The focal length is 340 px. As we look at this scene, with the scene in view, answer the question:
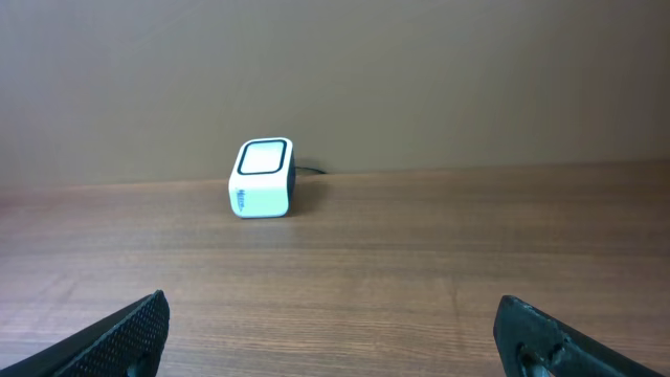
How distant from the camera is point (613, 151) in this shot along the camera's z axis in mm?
566

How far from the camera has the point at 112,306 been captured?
37.6 cm

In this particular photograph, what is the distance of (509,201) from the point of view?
0.495 m

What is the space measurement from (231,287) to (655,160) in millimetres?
700

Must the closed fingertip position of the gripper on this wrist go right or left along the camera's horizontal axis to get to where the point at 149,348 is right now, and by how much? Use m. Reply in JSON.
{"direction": "left", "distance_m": 0.046}

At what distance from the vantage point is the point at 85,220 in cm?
57.2

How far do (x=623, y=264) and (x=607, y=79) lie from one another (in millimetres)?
319

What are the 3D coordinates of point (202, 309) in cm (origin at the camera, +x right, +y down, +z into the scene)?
(-13.7, 13.0, 35.9)

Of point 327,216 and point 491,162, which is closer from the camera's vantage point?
point 327,216

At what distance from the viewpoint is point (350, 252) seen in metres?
0.423

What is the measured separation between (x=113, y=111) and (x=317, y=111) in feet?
1.287

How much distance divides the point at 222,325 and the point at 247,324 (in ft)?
0.084

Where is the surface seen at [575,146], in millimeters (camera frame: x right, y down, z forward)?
(413, -70, 570)

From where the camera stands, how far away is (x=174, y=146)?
65.8cm

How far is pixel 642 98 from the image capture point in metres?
0.526

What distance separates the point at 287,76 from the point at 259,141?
12.0cm

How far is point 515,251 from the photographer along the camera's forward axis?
39.3 centimetres

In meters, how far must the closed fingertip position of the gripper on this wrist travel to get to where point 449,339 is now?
0.247

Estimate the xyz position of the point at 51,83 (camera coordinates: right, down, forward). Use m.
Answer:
(-0.523, -0.195, 0.628)

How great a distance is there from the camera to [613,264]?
35.9 cm

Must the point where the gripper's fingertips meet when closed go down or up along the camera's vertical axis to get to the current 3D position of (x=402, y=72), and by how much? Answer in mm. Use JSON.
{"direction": "up", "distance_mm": 221}

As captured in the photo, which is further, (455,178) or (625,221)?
(455,178)

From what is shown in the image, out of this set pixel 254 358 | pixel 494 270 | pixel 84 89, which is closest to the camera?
pixel 254 358

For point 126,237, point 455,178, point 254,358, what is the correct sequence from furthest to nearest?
point 455,178 > point 126,237 > point 254,358

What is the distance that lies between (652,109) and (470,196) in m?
0.324

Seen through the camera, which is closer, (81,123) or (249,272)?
(249,272)

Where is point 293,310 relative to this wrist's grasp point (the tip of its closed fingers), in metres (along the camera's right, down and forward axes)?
(-0.039, 0.091, 0.251)
